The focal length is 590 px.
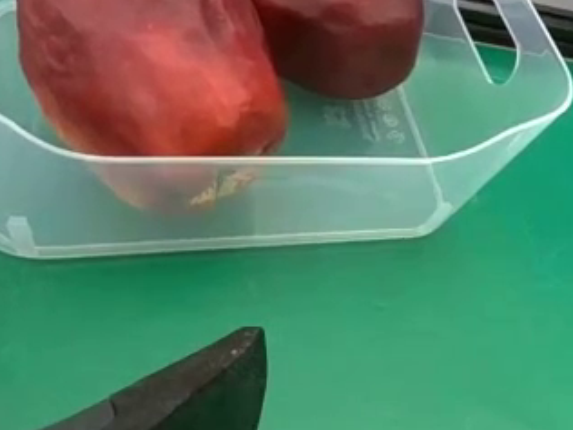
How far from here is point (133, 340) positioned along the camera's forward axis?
0.639ft

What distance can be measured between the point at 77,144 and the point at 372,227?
0.105m

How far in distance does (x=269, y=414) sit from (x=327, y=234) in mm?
70

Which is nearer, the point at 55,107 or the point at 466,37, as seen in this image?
the point at 55,107

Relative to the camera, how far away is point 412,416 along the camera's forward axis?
0.649ft

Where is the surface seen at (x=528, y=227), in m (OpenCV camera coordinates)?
(0.113, 0.006, 0.261)

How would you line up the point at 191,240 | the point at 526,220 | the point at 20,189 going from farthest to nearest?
the point at 526,220
the point at 191,240
the point at 20,189

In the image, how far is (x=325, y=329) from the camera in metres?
0.210

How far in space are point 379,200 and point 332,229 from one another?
0.078 ft

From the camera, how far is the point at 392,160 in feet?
0.604

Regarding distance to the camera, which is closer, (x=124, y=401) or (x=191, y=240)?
(x=124, y=401)

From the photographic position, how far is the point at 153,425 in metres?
0.074

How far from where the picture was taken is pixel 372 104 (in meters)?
0.281

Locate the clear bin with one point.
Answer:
(485, 124)

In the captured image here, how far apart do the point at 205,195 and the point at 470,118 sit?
124 millimetres

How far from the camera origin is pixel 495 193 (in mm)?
268

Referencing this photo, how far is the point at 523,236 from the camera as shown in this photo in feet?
0.842

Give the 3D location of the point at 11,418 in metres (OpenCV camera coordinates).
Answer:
(-0.076, 0.058, 0.175)
